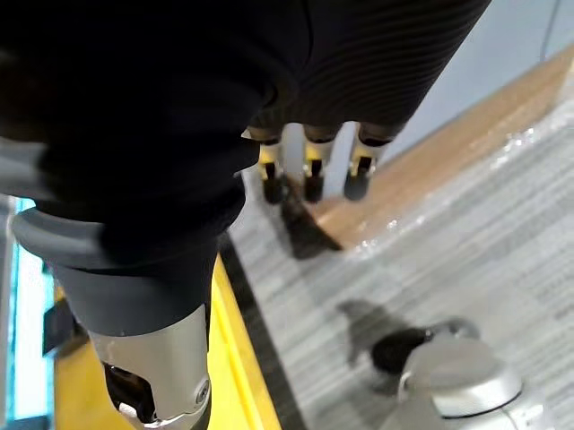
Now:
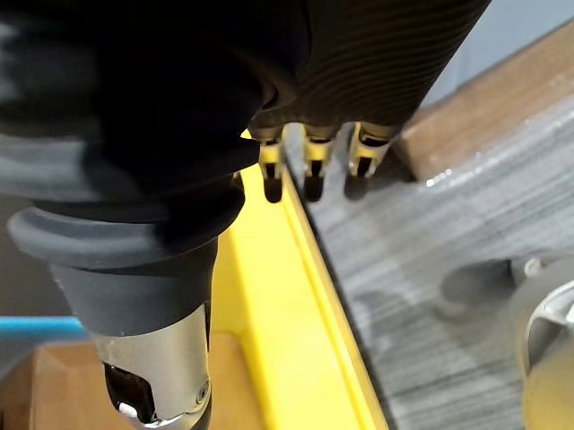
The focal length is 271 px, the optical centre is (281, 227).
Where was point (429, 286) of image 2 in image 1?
[359, 357]
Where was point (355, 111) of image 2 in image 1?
on the gripper
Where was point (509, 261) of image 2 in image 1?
[425, 330]
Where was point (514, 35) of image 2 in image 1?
[394, 142]
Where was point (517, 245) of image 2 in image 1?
[430, 312]
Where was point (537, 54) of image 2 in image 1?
[420, 150]
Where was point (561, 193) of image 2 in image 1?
[463, 261]
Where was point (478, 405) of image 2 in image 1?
out of view
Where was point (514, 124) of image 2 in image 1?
[417, 199]
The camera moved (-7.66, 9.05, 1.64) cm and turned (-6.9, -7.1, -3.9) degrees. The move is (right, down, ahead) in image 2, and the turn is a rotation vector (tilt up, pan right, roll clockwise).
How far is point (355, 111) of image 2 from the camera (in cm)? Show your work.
Same point in image 1: it moves with the camera, so can't triangulate
Depth ≈ 9.1 cm
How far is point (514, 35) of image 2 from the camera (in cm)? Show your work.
Same point in image 1: (394, 142)
Lens distortion: too large to triangulate
Depth ≈ 33.8 cm
